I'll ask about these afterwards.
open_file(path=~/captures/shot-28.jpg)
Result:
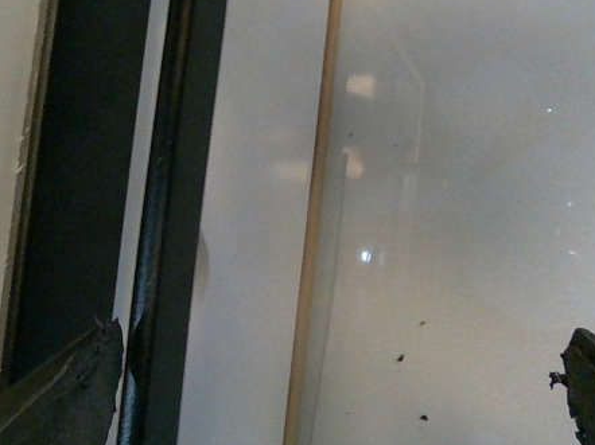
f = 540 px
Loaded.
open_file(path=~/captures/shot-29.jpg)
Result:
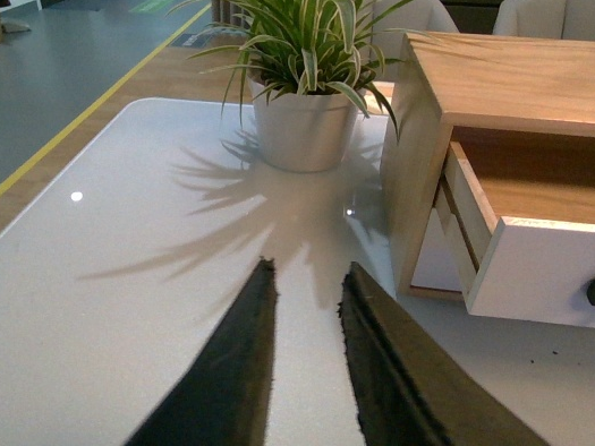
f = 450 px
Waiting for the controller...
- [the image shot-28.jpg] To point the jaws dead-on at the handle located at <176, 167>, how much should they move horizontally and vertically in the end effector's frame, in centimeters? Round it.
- 3 centimeters to the left, then 3 centimeters up.
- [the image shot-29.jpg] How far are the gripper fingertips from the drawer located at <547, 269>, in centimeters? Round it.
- ~24 centimeters.
